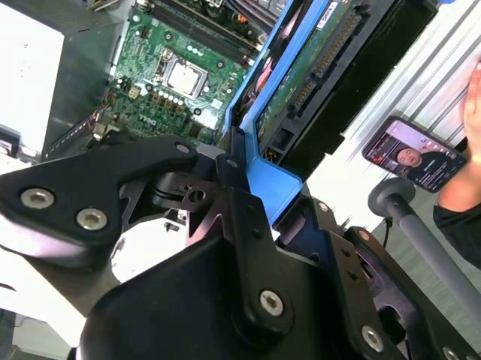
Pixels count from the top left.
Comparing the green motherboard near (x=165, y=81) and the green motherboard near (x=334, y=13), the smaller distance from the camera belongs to the green motherboard near (x=334, y=13).
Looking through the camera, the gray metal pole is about 0.452 metres away.
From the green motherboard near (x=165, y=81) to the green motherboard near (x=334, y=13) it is 0.321 metres.
